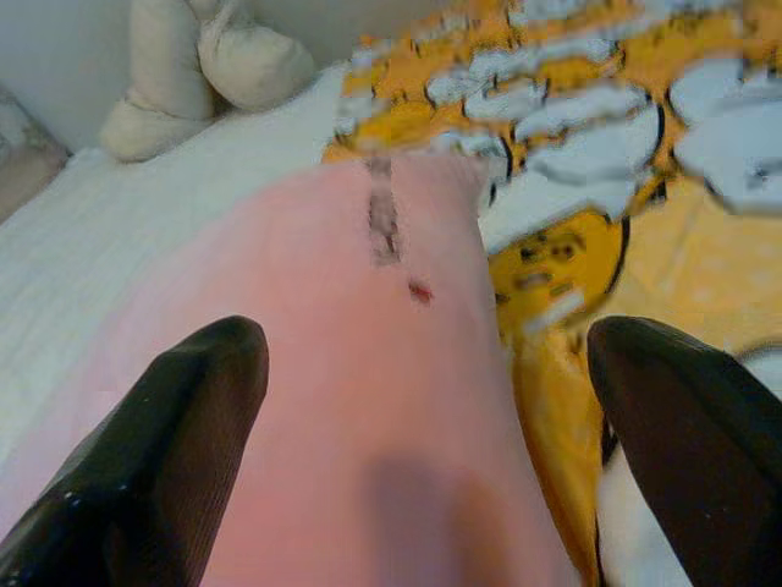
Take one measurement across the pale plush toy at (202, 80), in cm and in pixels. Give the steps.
True size ≈ 35.3 cm
Endpoints: (132, 80), (308, 80)
Size in pixels = 308 - 132 = 176 px
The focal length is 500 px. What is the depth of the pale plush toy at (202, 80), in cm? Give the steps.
Depth = focal length · true size / size in pixels = 500 · 35.3 / 176 = 100.3 cm
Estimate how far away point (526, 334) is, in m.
0.317
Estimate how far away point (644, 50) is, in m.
0.592
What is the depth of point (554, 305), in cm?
33.4
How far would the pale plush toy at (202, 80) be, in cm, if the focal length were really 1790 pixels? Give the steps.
Depth = focal length · true size / size in pixels = 1790 · 35.3 / 176 = 359.0 cm
